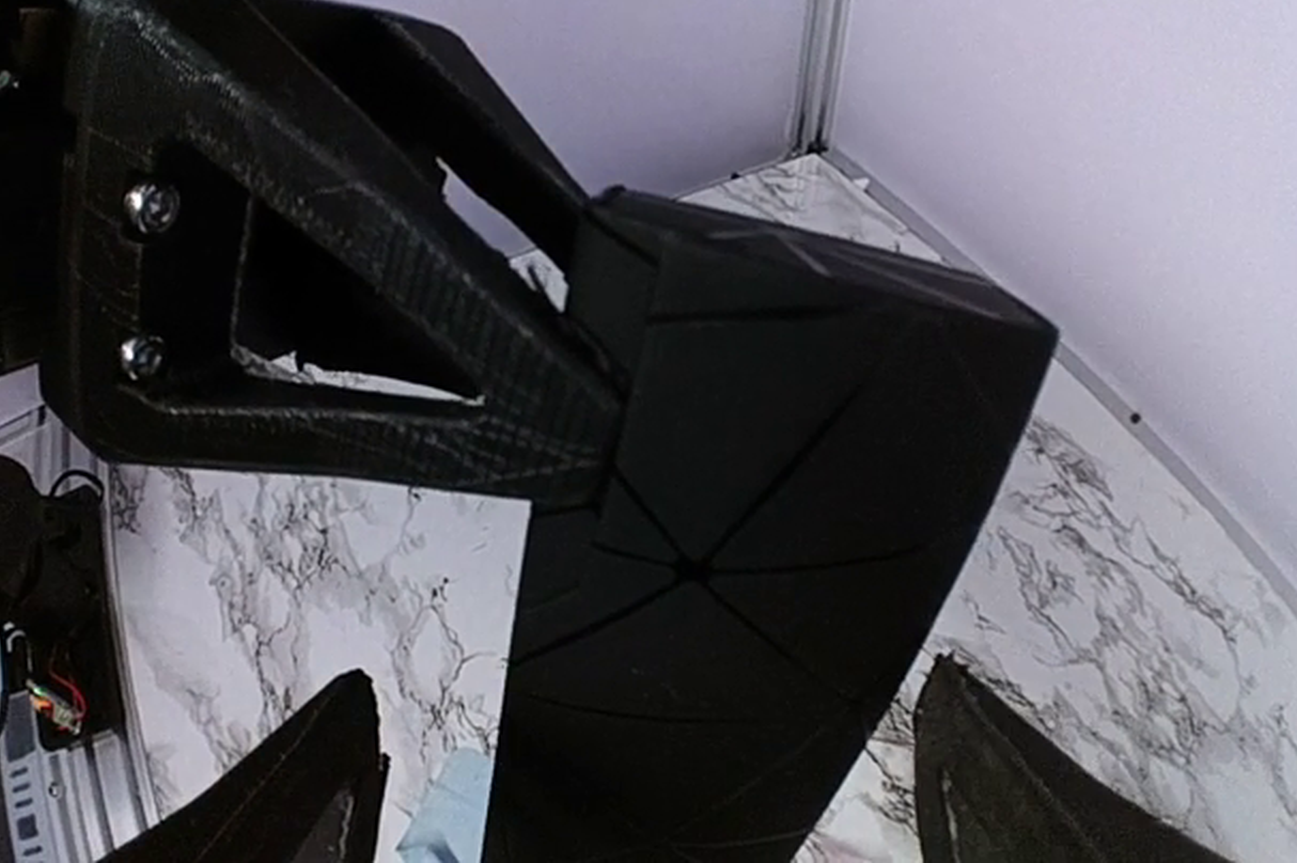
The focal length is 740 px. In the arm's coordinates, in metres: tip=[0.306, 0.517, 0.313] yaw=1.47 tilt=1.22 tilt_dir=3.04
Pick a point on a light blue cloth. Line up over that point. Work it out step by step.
Light blue cloth: pixel (447, 832)
Where the gripper would land: (649, 718)
Gap right in the image ≈ -0.101 m
Gap up in the image ≈ 0.010 m (as if seen from straight overhead; perspective puts the point's pixel below the landing spot)
Image right, in the arm's axes = (cos(yaw), sin(yaw)) = (cos(1.47), sin(1.47)) = (0.101, 0.995)
Image up, in the arm's axes = (-sin(yaw), cos(yaw)) = (-0.995, 0.101)
Move = gap right * image right + gap up * image up = -0.101 * (0.101, 0.995) + 0.010 * (-0.995, 0.101) = (-0.020, -0.099) m
New position = tip + move = (0.306, 0.517) + (-0.020, -0.099) = (0.286, 0.418) m
Length of the move = sqrt((-0.020)^2 + (-0.099)^2) = 0.101 m
Lined up already (within 0.02 m)? 0.101 >= 0.02, so no
